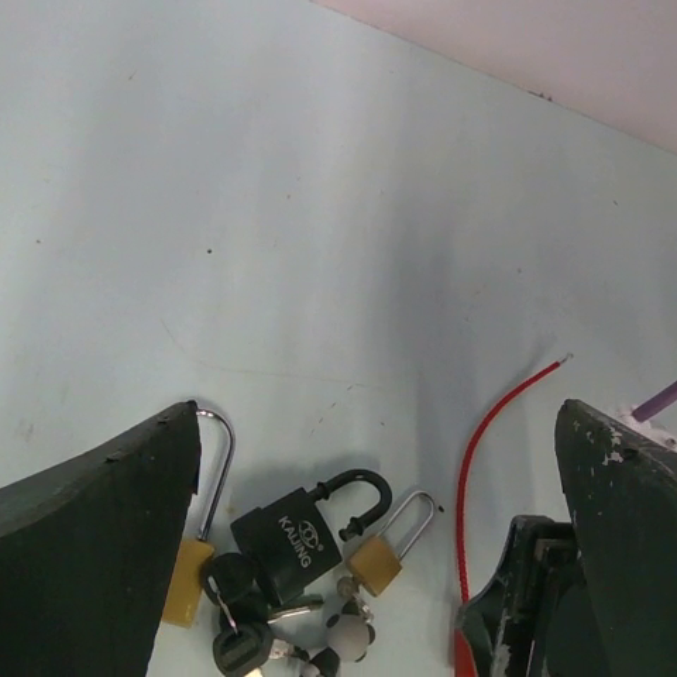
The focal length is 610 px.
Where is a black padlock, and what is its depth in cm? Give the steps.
Pixel: (279, 532)
Endpoints: (299, 490), (338, 563)
Span in the image = √((338 − 299)² + (563 − 490)²) = 83 px
True span ≈ 5.0 cm
Depth = focal length × true span ÷ span in the image = 610 × 5.0 ÷ 83 = 36.7 cm
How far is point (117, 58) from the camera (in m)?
0.475
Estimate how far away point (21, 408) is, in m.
0.352
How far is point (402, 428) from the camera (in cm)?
44.8
